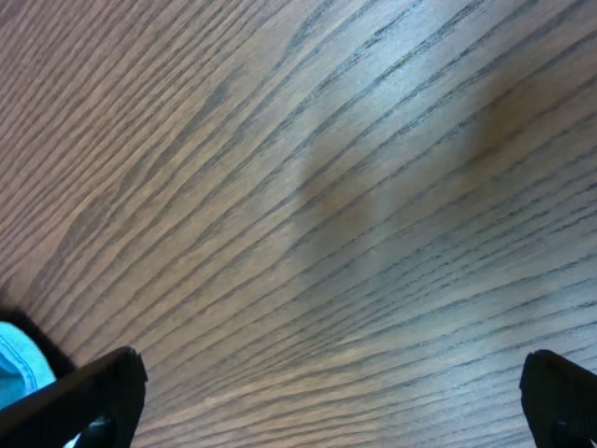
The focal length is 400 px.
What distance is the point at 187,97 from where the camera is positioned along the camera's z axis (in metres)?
0.169

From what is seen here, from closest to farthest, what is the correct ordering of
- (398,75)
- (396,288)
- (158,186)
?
(398,75)
(396,288)
(158,186)

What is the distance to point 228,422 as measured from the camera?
0.231 m

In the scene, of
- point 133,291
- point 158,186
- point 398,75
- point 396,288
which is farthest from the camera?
point 133,291

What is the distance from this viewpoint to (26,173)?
0.713 ft

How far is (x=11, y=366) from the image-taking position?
25.7 cm

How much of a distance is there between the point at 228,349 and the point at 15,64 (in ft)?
0.550

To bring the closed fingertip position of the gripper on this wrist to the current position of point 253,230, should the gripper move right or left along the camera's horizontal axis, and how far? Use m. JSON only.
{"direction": "left", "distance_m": 0.027}

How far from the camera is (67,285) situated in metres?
0.238

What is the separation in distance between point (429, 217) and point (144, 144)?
127 mm

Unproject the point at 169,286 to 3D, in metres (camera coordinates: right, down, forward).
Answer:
(-0.065, 0.032, 0.210)

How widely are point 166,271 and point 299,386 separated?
0.088 m

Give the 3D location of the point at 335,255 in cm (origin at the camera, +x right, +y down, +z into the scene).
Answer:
(1.6, 1.3, 17.0)

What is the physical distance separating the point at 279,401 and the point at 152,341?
78mm

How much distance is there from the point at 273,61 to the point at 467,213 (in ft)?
0.301

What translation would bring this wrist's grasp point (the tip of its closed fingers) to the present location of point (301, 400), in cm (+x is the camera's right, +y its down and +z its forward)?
(-0.6, 5.5, 11.1)

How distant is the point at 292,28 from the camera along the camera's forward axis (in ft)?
0.474

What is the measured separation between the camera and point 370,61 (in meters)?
0.139

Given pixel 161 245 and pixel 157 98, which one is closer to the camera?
pixel 157 98

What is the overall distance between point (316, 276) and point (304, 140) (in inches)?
2.34

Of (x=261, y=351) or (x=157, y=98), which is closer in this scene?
(x=157, y=98)

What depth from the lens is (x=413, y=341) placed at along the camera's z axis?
171 millimetres

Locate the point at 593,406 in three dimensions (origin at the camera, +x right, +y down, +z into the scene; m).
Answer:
(0.052, 0.032, 0.066)

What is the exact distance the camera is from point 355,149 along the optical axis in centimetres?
15.1

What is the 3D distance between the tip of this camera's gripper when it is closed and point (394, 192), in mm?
79

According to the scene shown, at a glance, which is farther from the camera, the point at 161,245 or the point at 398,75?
the point at 161,245

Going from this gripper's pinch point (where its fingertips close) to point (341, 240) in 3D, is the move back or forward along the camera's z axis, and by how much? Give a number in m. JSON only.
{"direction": "forward", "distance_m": 0.072}
